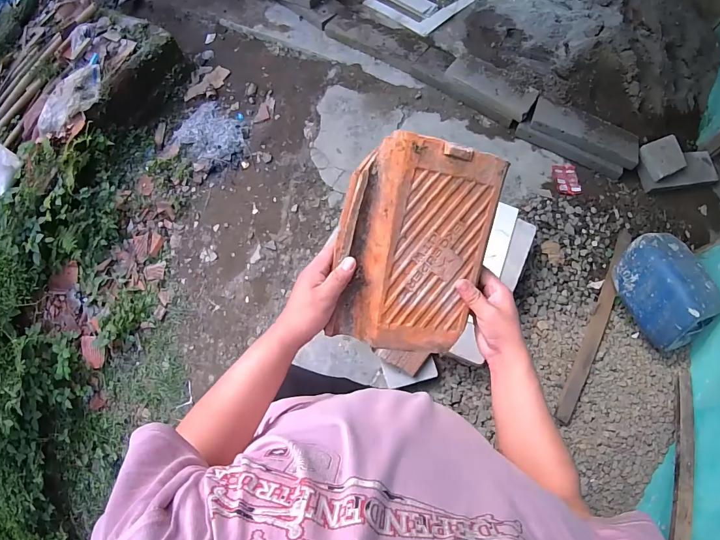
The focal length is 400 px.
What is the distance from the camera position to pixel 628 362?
1.263m

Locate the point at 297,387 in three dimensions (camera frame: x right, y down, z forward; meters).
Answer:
(-0.118, 0.211, 0.705)

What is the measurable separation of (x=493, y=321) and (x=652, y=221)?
1.667 m

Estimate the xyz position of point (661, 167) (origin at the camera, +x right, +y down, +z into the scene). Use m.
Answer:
(1.518, -0.522, 1.580)

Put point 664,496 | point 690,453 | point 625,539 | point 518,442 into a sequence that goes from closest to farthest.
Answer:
point 625,539 → point 518,442 → point 690,453 → point 664,496

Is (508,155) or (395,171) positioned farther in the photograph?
(508,155)

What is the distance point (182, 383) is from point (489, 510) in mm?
1638

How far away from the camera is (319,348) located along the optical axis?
1.607m

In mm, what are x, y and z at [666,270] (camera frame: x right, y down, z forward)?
(1064, 15, 1113)

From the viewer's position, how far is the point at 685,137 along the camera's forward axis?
1654mm

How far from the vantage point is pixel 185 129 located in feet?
6.224

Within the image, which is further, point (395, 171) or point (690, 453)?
point (690, 453)

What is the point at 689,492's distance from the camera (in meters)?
0.741

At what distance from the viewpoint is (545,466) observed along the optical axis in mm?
442

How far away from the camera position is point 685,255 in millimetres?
1151

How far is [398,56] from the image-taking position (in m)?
1.886

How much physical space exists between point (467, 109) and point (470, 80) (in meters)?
0.149

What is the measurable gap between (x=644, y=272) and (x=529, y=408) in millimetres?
1088

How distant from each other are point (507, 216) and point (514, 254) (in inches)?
5.78

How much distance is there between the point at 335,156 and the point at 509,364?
1518mm

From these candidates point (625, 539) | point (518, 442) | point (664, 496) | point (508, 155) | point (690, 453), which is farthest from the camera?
point (508, 155)

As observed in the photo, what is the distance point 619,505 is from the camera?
3.457 ft

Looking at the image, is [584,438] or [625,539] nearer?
[625,539]
